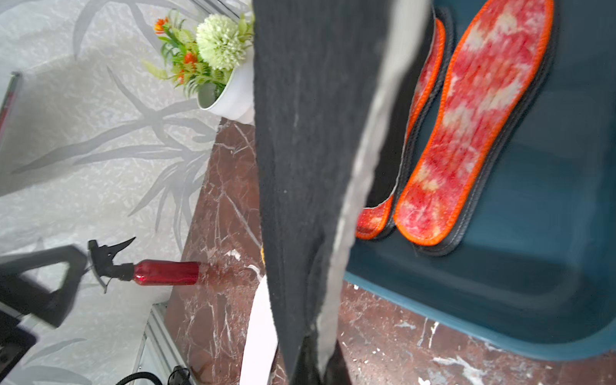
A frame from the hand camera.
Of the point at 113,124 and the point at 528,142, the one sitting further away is the point at 113,124.
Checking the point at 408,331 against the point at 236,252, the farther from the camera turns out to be the point at 236,252.
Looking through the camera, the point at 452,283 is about 22.9 cm away.
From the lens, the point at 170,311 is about 61.9 cm away.
